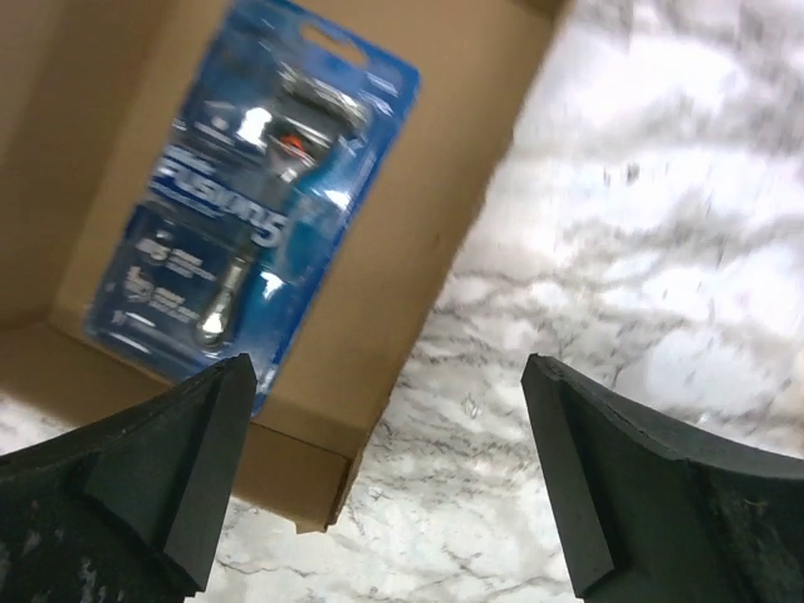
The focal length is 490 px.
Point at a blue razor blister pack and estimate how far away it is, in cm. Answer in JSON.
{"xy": [285, 128], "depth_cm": 24.6}
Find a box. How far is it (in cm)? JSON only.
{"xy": [98, 72], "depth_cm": 21.5}
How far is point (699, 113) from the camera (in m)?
0.245
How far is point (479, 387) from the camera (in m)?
0.257
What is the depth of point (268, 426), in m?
0.259
